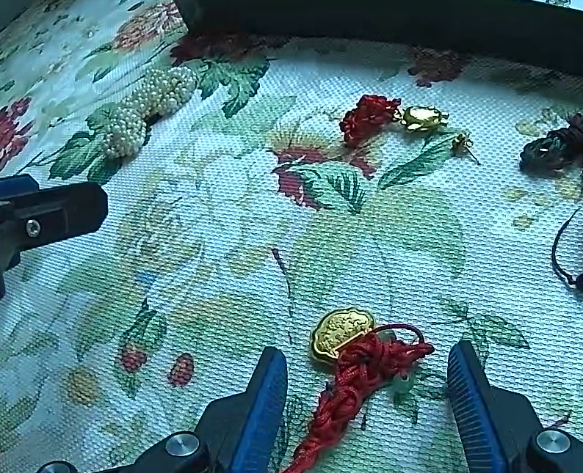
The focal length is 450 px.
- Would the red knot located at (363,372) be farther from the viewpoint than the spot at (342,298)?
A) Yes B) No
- B
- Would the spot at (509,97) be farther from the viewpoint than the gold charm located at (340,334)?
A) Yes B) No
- A
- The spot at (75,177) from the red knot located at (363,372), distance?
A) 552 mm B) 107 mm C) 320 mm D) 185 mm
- D
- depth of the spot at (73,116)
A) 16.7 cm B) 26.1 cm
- B
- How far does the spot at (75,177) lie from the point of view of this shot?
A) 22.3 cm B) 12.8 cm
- A
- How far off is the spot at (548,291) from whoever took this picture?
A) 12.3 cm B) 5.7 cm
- A
